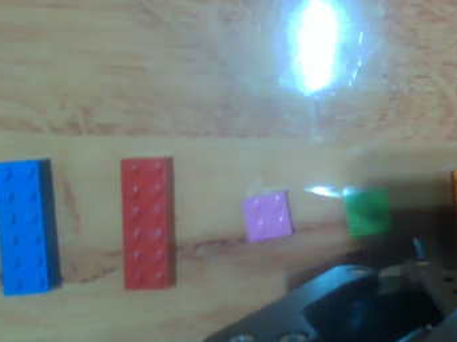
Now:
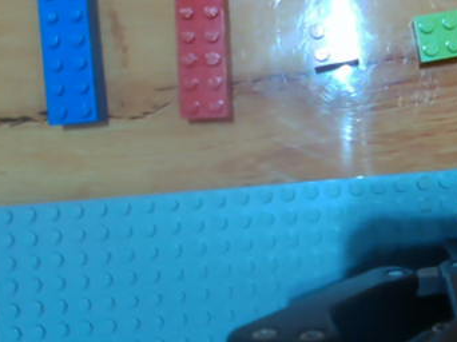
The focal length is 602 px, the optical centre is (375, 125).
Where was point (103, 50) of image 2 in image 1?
[56, 218]
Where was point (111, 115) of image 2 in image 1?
[64, 278]
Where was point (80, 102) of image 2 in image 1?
[33, 274]
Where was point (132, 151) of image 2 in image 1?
[82, 312]
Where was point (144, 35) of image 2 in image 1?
[94, 204]
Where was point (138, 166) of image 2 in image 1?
[87, 325]
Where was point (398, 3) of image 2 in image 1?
[332, 174]
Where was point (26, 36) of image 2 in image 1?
out of view
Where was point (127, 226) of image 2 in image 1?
out of view
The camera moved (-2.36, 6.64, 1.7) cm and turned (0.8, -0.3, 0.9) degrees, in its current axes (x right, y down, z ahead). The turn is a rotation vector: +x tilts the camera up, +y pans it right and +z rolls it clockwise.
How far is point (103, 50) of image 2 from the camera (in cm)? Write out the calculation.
Match in image 1: (56, 218)
Lens distortion: small
With the camera's turn undone = (56, 218) rotated by (-0.8, 0.3, -0.9) degrees = (61, 231)
Shift in y = 231 − 50 = 181 px
Pixels from centre = 231 − 125 = 106 px
Depth = (focal length × move down − pixels from centre × move ahead) / shift = (602 × 6.64 − 106 × 1.7) / 181 = (3997.28 − 180.2) / 181 = 3817.08 / 181 = 21.1 cm
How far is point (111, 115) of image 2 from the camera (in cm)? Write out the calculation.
Match in image 1: (64, 278)
Lens distortion: small
With the camera's turn undone = (64, 278) rotated by (-0.8, 0.3, -0.9) degrees = (69, 291)
Shift in y = 291 − 115 = 176 px
Pixels from centre = 291 − 125 = 166 px
Depth = (focal length × move down − pixels from centre × move ahead) / shift = (602 × 6.64 − 166 × 1.7) / 176 = (3997.28 − 282.2) / 176 = 3715.08 / 176 = 21.1 cm
